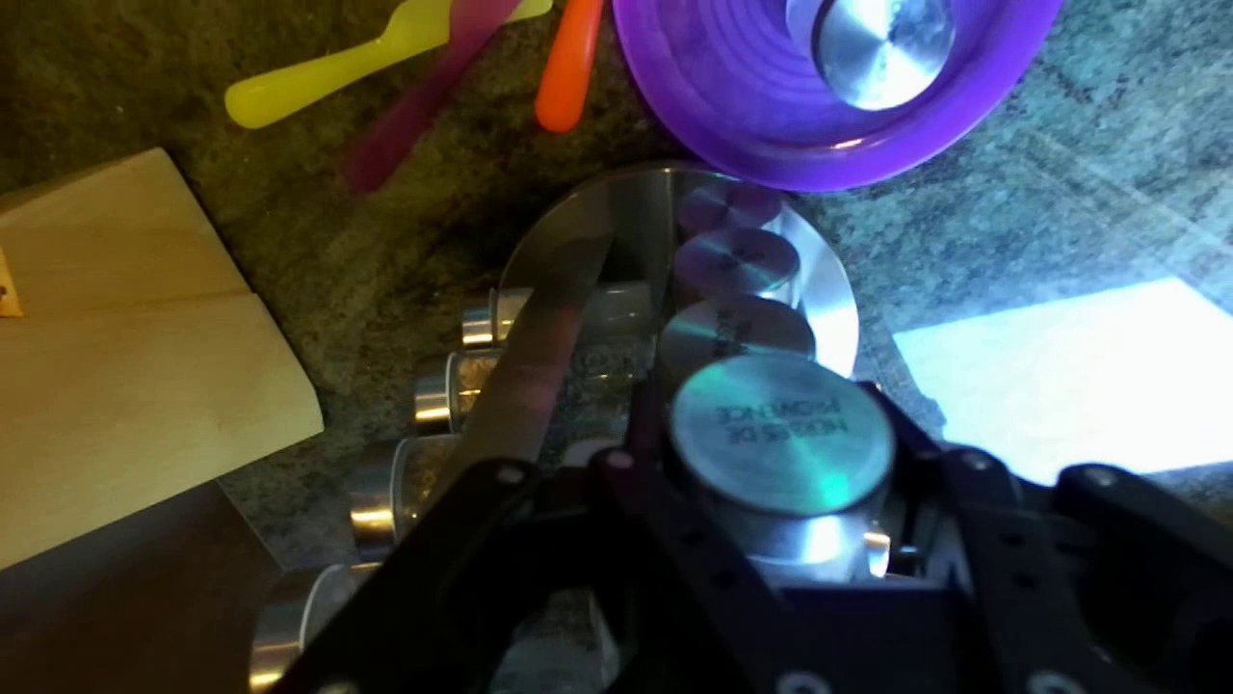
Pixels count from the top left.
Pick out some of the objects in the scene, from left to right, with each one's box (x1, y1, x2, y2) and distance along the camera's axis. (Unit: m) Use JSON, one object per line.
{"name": "wooden board", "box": [0, 294, 322, 567], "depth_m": 0.301}
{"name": "yellow plastic utensil", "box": [224, 0, 552, 128], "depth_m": 0.332}
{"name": "pink plastic utensil", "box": [342, 0, 519, 193], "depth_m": 0.366}
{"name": "orange plastic utensil", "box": [536, 0, 605, 133], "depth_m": 0.335}
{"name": "purple plastic plate", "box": [613, 0, 1062, 192], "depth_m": 0.330}

